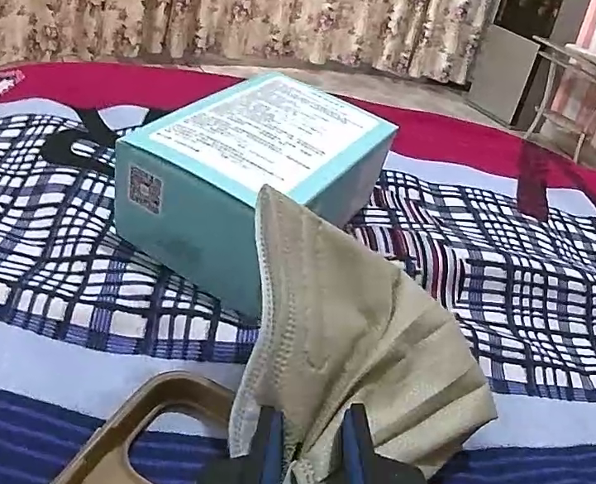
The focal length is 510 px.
Estimate the real-world distance between the point at [106, 280] and the point at [388, 241].
Answer:
0.120 meters
What's the camera's distance to the point at [396, 75]?
Answer:
2.690 meters
When you look at this photo, can you tell me which of the two, the point at [106, 280] or the point at [459, 85], is positioned farther away from the camera that took it?
Answer:
the point at [459, 85]
How far apart, point to point, are the point at [396, 75] and the point at [86, 198]?
Answer:
2.718 meters
Is the point at [560, 103] nearer than 1 meter to the camera or not?
Answer:
no
How far off is the point at [86, 198] from whoever took this picture?
Answer:
0.205 meters
Give the 3D distance separating the point at [560, 103] and the point at [143, 427].
Answer:
2.733 meters
Which is at a greater distance from the camera, the point at [388, 241] or the point at [143, 427]?
Answer:
the point at [388, 241]
